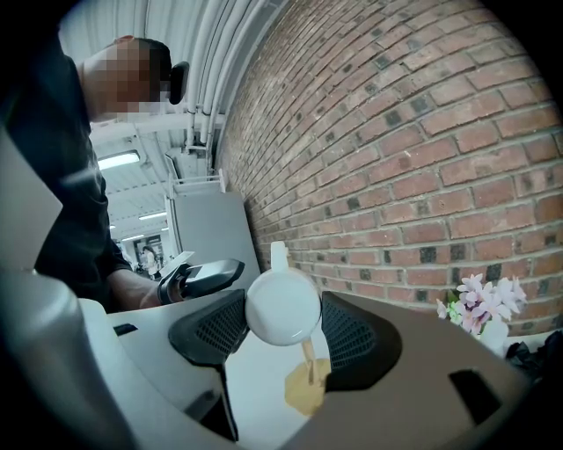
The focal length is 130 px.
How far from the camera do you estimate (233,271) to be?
126 mm

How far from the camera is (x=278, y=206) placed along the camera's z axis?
0.727 metres

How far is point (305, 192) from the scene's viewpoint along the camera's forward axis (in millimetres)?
537

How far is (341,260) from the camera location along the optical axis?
0.453 metres

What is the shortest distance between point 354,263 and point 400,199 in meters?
0.245

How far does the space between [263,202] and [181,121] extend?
161.7 centimetres

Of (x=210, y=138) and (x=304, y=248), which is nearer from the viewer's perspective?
(x=304, y=248)

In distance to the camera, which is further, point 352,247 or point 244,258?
point 244,258

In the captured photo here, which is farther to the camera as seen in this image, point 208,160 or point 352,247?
point 208,160

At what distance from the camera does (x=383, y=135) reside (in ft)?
0.835

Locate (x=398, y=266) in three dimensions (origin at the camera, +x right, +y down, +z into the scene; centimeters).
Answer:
(32.0, 11.6, 29.2)

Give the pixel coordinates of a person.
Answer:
[80, 158]

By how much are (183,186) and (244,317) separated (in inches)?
65.54

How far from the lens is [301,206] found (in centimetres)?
57.6

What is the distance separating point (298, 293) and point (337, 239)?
16.25 inches

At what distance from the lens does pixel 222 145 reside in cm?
156.6

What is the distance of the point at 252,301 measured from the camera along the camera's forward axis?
0.083m

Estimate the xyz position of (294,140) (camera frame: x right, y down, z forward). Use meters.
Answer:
(0.050, -0.372, 0.521)
